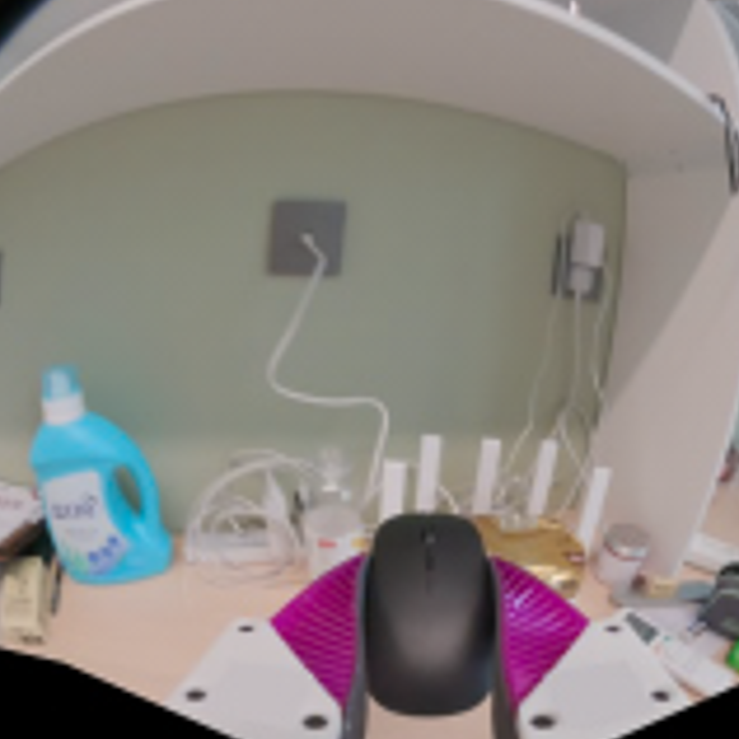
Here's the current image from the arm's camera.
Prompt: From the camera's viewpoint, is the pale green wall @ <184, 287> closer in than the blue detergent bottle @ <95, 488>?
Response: No.

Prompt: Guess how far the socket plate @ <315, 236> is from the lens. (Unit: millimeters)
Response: That's 469 mm.

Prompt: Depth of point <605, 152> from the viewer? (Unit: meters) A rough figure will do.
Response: Approximately 0.48 m.

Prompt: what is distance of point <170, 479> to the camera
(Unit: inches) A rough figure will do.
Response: Point <170, 479> sits about 20 in away.

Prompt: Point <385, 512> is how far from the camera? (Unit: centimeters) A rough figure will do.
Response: Roughly 42 cm from the viewpoint.

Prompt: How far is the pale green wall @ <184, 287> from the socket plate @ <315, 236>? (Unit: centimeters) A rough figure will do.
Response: Approximately 17 cm.

